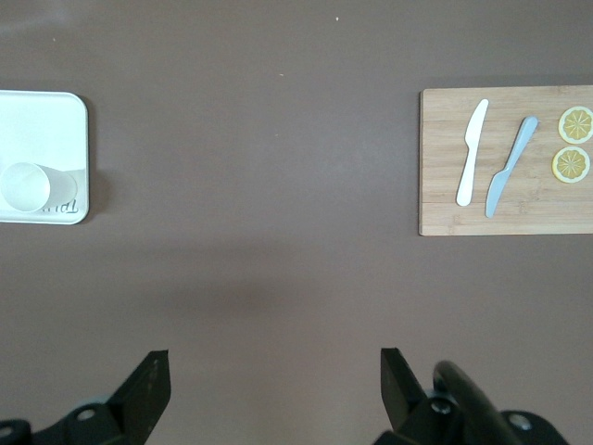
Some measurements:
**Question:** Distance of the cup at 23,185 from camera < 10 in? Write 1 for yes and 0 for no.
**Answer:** 0

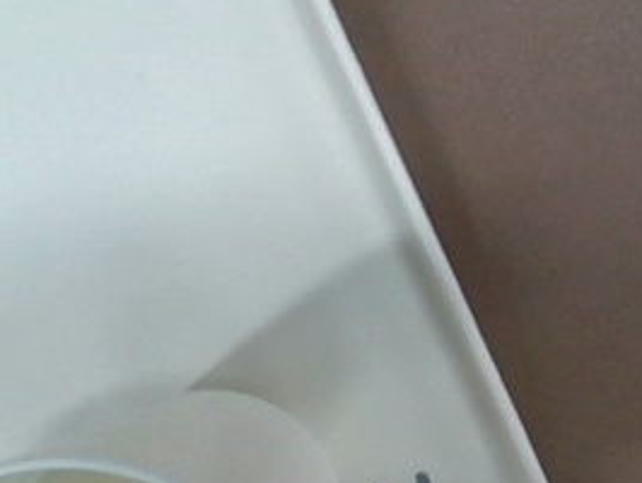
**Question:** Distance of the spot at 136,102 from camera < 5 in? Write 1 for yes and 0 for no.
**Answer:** 0

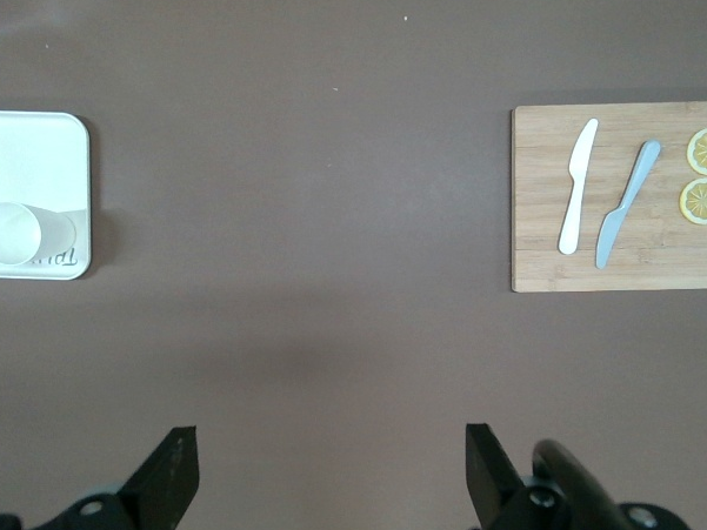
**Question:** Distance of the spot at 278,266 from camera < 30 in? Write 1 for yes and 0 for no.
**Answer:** 1

